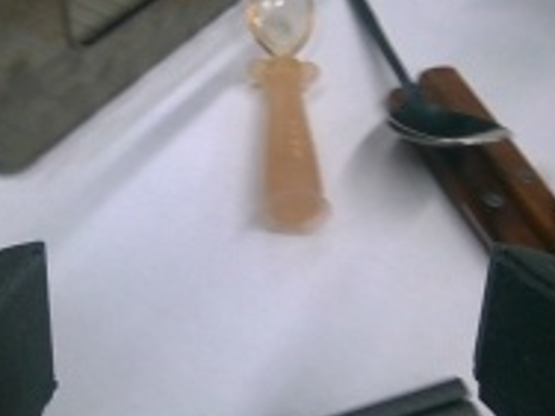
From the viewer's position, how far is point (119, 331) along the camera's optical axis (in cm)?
17.7

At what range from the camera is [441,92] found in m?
0.254

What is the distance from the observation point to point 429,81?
0.257 metres

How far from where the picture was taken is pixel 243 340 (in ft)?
0.595

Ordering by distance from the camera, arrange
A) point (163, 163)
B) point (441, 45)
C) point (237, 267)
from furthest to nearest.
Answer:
point (441, 45) → point (163, 163) → point (237, 267)

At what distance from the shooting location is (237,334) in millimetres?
182

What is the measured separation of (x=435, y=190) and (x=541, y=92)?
0.272 ft

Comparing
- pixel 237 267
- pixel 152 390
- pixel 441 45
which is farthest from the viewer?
pixel 441 45

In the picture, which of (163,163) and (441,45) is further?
(441,45)

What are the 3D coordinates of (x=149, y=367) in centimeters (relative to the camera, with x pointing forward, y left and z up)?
(17.1, 3.5, -4.4)

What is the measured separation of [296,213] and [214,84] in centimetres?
7.6

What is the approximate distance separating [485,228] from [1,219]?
0.155 meters

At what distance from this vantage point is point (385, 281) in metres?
0.203

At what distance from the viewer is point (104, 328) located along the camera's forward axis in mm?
176

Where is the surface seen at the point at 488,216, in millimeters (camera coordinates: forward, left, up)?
(215, -67, -3)

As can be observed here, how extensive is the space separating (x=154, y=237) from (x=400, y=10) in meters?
0.174

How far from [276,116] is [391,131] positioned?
0.161ft

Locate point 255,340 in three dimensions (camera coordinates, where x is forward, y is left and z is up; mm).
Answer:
(182, 7, -38)

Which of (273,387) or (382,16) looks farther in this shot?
(382,16)

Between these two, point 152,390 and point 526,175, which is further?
point 526,175

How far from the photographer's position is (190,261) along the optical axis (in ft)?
0.644

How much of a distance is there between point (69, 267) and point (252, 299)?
2.21 inches

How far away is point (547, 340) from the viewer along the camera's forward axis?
0.280 ft
